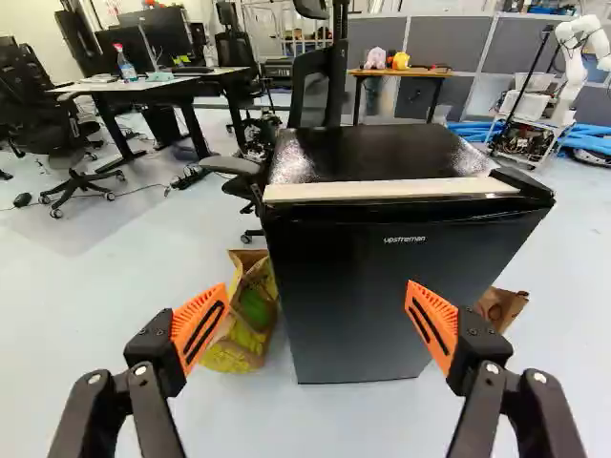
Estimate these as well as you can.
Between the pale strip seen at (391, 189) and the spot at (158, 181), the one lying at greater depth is the spot at (158, 181).
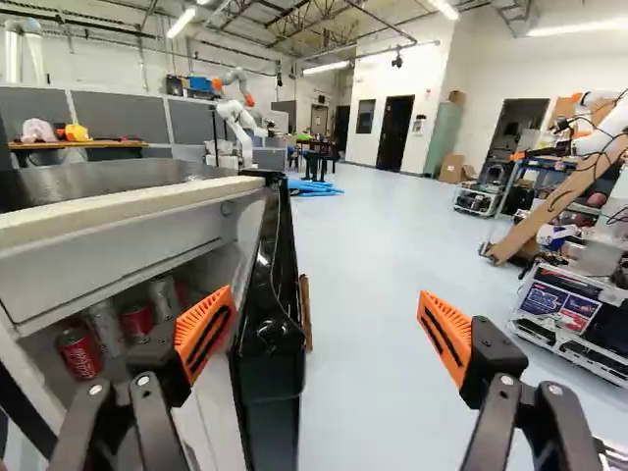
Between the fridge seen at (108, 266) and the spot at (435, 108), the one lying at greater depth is the spot at (435, 108).
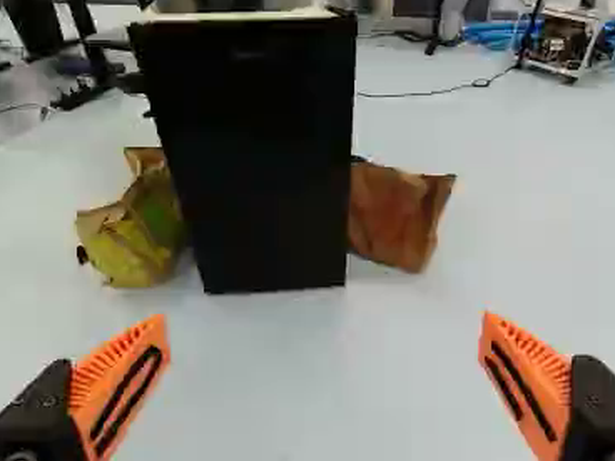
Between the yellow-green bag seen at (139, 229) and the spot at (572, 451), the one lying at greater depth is the yellow-green bag seen at (139, 229).
